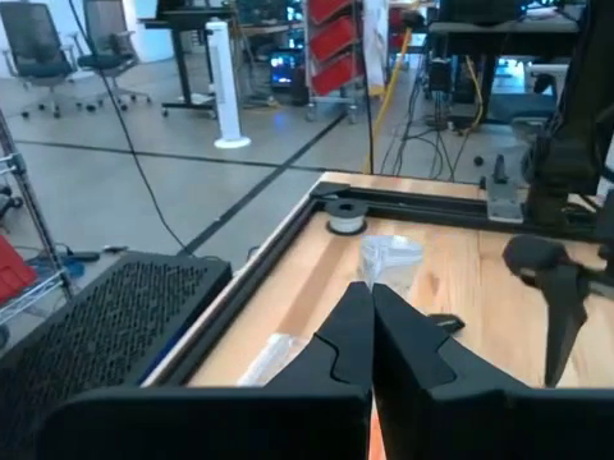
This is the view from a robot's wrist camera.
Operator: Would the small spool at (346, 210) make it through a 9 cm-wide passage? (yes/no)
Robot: Yes
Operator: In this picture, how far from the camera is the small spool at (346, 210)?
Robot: 65.8 cm
